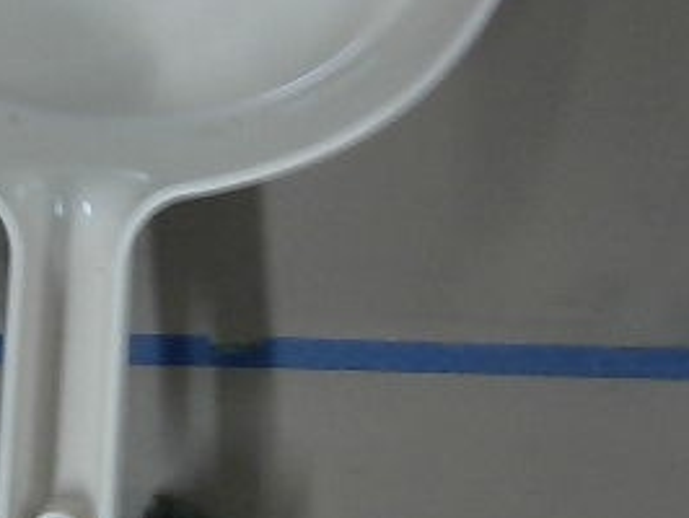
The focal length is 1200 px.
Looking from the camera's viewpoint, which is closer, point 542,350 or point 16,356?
point 16,356

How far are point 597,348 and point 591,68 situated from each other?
0.272 feet

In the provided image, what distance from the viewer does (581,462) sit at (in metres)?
0.383

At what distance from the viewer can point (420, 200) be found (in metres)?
0.362

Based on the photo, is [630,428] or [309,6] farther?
[630,428]

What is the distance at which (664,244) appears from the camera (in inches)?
14.58

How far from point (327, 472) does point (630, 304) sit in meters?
0.104

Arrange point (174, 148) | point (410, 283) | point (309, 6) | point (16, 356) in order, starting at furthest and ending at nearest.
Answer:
1. point (410, 283)
2. point (309, 6)
3. point (174, 148)
4. point (16, 356)

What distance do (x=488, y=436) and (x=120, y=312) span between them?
5.41 inches

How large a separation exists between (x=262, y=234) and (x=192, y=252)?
0.022 meters

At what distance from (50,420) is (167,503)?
0.307 ft

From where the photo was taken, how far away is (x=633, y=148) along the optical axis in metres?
0.364

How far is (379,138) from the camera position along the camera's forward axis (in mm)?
357

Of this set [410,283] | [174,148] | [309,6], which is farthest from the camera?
[410,283]

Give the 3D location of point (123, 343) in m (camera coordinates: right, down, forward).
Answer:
(-0.054, 0.021, 0.292)

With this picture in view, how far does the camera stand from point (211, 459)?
373 millimetres

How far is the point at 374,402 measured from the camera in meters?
0.374

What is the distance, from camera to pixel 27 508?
0.946 ft

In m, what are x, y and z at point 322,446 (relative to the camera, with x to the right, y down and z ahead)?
(-0.007, 0.058, 0.375)

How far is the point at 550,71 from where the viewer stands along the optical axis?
0.357m

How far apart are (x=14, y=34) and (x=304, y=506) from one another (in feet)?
0.556

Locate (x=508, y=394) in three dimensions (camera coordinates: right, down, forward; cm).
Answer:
(4.9, 4.1, 37.6)
